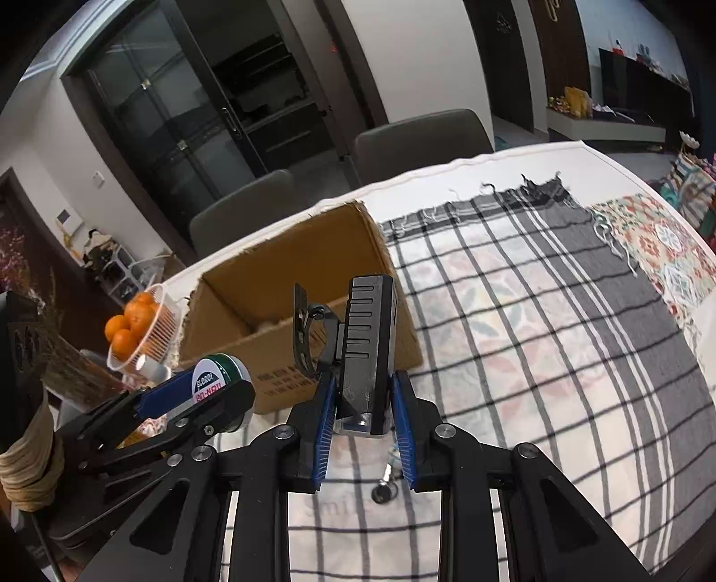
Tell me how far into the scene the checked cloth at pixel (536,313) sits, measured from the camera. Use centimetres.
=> 30.2
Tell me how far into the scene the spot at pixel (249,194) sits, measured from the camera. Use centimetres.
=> 64.7
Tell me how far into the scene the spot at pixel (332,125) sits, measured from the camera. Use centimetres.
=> 136.9
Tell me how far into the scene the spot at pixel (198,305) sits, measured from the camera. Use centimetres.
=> 29.8
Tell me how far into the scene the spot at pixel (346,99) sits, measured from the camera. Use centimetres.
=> 122.7
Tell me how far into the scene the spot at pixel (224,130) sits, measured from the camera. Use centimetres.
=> 114.6
